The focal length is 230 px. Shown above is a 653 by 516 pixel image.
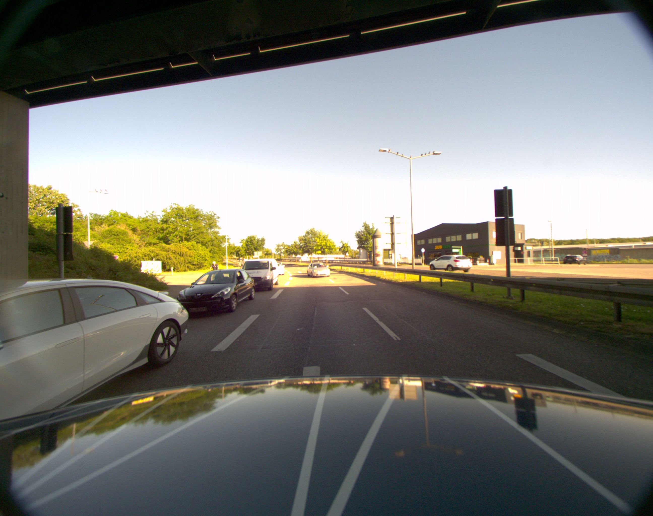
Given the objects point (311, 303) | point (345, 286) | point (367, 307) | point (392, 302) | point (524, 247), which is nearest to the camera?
point (367, 307)

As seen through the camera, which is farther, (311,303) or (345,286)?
(345,286)

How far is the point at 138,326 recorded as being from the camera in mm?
3246

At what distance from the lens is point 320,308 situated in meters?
8.02

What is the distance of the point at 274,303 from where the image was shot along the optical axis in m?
9.48

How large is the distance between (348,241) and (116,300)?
6235cm

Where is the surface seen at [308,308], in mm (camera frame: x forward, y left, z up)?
(8172, 685, -1695)

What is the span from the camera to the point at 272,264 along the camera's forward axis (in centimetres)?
1465

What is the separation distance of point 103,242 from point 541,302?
190 feet

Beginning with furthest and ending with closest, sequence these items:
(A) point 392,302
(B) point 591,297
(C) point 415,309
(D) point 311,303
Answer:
(D) point 311,303, (A) point 392,302, (C) point 415,309, (B) point 591,297

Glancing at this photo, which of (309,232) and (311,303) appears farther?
(309,232)

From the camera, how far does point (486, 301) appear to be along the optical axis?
7.14 m

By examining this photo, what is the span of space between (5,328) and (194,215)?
58660mm

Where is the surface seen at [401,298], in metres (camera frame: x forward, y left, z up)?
(9.35, -2.99, -1.54)

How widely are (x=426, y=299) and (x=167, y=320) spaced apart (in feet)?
27.3

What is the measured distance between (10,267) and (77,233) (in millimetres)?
47402

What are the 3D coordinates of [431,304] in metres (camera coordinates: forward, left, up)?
(7.95, -3.61, -1.53)

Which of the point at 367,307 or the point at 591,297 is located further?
the point at 367,307

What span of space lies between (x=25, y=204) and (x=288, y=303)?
8.04 metres

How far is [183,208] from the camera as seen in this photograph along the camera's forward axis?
2074 inches

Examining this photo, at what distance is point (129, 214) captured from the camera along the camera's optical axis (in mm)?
69912

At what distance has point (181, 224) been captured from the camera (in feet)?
183

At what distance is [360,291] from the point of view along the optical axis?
11.9 metres
